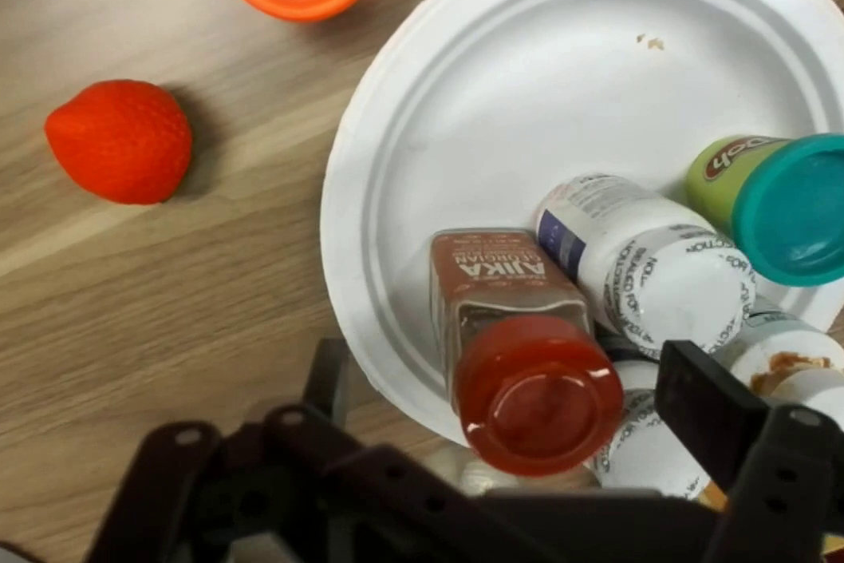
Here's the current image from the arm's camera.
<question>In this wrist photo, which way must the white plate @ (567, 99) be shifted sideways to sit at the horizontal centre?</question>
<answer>left</answer>
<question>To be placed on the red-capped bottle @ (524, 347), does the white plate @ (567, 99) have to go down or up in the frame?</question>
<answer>down</answer>
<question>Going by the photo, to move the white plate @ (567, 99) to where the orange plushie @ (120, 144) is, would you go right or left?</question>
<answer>left</answer>
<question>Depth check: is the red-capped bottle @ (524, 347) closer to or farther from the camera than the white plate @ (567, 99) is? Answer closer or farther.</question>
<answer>closer</answer>
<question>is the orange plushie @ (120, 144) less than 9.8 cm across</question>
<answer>yes</answer>
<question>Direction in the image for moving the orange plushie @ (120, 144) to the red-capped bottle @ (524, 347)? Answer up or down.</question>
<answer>down</answer>
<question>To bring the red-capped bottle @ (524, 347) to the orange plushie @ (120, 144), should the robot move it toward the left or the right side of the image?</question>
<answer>left</answer>
